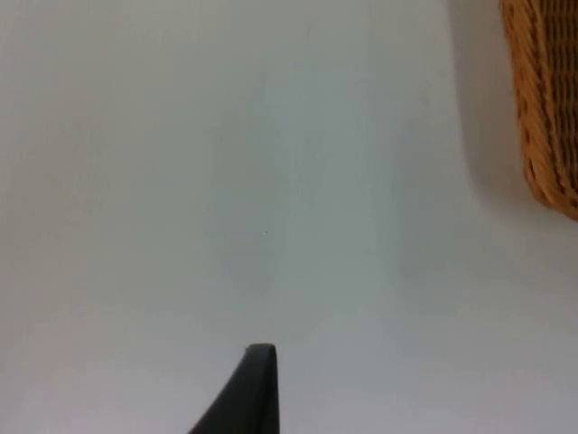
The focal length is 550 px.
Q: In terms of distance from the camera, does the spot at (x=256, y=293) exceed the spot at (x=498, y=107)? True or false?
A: False.
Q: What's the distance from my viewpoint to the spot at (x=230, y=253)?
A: Roughly 35.8 cm.
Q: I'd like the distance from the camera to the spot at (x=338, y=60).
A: Roughly 40.0 cm.
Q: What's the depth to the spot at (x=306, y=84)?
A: Roughly 39.3 cm.
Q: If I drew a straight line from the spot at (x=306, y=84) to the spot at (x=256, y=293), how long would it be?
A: Roughly 15.2 cm.
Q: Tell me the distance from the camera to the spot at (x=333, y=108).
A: Roughly 39.1 cm.
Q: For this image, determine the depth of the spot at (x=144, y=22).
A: Roughly 38.8 cm.
